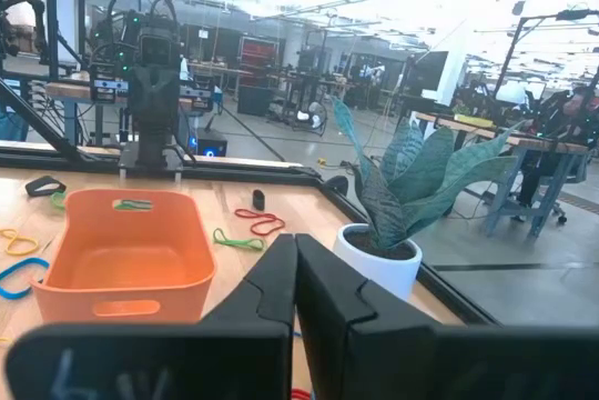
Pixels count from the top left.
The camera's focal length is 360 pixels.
(1) If the left and right halves of the photo were swapped, would the orange bin located at (x=131, y=270) end up in the right half?
Solution: yes
(2) To make the centring error on the white pot located at (x=393, y=272) worse, should the camera be rotated left or right?
Solution: left
(3) Bucketing x into two bins where bin 0 is the left half, which does the orange bin located at (x=131, y=270) fall in, column 1 or column 0?
Solution: column 0
